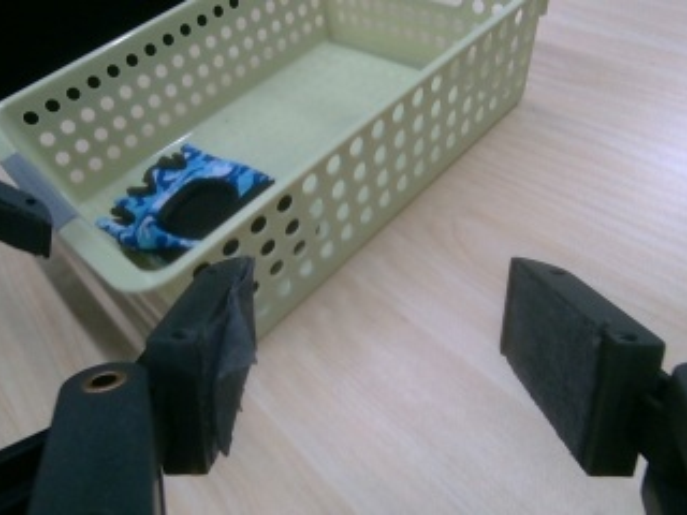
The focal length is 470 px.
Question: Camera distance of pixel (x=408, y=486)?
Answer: Maybe 7.4in.

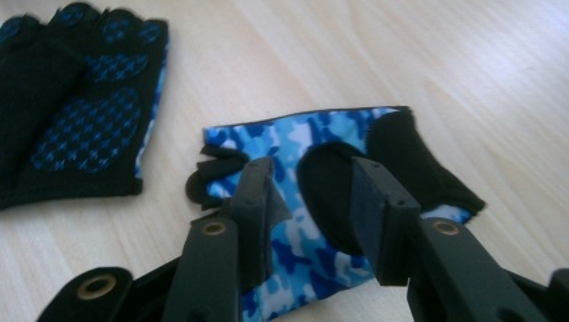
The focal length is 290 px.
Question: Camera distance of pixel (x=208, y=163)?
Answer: Maybe 5.2in.

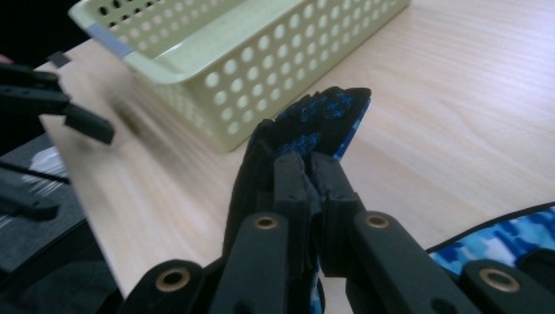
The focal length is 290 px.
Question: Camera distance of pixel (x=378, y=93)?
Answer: Maybe 9.4in.

